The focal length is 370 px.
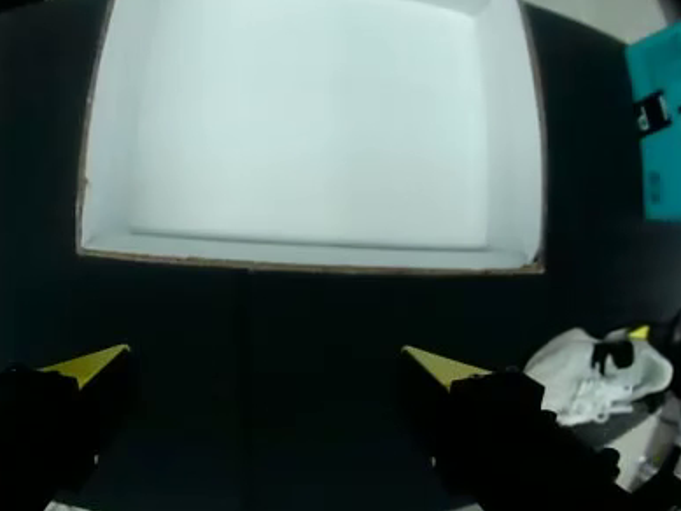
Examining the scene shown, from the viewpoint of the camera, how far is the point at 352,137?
1.135 ft

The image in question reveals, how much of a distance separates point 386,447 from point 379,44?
44.4 centimetres

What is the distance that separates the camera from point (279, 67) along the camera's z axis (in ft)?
1.067

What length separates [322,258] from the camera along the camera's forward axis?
0.919ft

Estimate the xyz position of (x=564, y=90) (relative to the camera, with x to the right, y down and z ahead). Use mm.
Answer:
(315, -205, 397)

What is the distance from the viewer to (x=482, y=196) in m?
0.378

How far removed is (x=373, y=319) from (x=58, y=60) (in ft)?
1.465

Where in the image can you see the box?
[303,254]

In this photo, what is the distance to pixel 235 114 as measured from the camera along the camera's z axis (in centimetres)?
32.2

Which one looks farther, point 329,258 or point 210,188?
point 210,188

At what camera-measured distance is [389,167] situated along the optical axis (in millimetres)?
356

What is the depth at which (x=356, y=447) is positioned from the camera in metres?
0.385

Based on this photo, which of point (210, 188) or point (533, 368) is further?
point (533, 368)

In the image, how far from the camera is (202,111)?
31.6cm

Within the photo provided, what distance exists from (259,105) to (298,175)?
0.078 meters

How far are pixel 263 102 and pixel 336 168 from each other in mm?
96

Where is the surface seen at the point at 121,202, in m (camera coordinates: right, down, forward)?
(-0.195, -0.045, 0.287)
